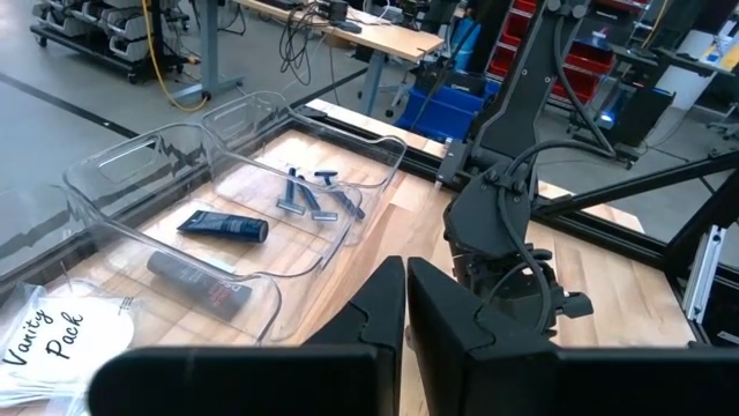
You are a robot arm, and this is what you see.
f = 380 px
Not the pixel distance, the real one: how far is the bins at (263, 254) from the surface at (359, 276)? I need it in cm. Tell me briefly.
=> Measured in 3D, the distance from the bins at (263, 254) to the surface at (359, 276) is 12.0 cm.
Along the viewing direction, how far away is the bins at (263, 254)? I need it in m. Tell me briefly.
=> The estimated depth of the bins at (263, 254) from the camera is 0.456 m.
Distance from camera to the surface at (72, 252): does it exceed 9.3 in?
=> yes
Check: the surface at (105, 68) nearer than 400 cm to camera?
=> yes
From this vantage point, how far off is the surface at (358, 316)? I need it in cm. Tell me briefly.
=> The z-distance from the camera to the surface at (358, 316) is 6.9 cm.
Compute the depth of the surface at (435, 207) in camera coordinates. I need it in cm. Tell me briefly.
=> The camera is separated from the surface at (435, 207) by 63.0 cm.
